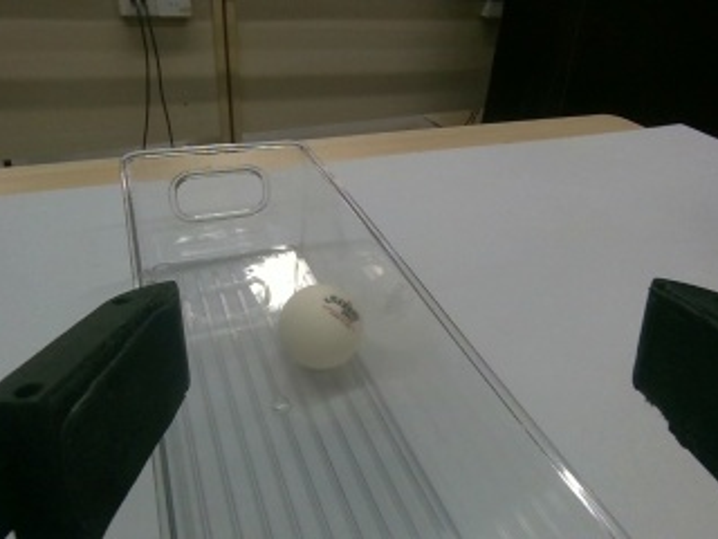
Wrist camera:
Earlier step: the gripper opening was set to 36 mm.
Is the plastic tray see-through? Yes, it's clear.
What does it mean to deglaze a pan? Loosening browned bits with liquid.
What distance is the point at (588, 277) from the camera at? 33 cm
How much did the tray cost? Can't tell from the photo.
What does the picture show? A white ball with printed markings sits in a clear ridged plastic tray on a white-covered table, between two dark gripper fingers.
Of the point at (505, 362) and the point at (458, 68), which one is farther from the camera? the point at (458, 68)
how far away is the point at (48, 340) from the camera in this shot 25 cm
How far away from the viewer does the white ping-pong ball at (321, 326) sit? 22 cm
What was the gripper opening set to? 36 mm
